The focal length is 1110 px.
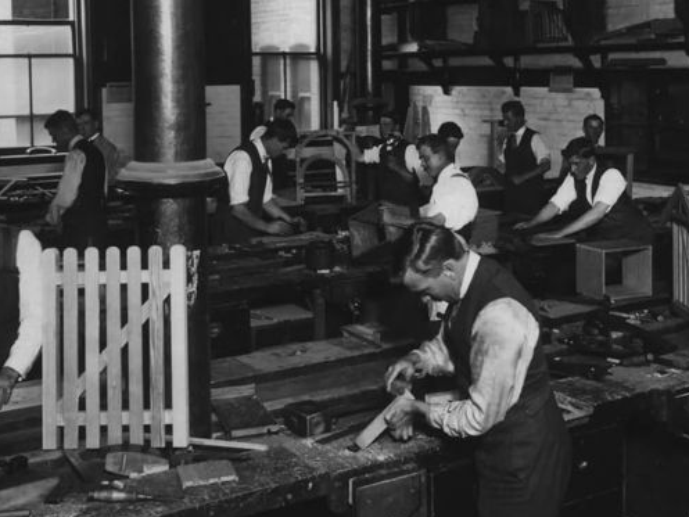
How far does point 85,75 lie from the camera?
40.2 ft

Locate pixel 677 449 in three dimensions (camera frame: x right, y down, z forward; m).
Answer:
(1.53, 0.88, 5.16)

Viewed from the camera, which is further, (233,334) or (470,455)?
(233,334)

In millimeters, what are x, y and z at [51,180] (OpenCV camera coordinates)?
(-3148, -835, 11788)

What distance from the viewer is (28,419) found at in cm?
409

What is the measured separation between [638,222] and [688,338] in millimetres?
1348

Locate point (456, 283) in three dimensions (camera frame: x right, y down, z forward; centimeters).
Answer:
(38, 8, 374)

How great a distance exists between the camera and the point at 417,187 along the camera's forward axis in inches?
389

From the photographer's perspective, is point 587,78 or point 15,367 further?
point 587,78

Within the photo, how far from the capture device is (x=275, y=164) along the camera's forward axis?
13175 mm

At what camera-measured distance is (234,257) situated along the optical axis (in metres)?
7.22

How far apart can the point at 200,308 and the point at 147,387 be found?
0.84 meters

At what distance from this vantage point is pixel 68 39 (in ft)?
40.4

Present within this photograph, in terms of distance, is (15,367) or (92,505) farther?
(15,367)

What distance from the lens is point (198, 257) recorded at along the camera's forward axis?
3.82 m

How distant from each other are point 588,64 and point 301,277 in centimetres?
545

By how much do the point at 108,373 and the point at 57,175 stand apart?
872cm

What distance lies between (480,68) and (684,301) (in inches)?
273

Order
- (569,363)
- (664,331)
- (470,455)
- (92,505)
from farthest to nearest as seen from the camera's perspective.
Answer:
(664,331)
(569,363)
(470,455)
(92,505)

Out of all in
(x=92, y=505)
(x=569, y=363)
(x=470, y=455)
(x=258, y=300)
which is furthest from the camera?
(x=258, y=300)

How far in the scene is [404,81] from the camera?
45.8ft

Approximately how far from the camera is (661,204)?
9.18m

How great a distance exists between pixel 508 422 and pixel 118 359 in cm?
133
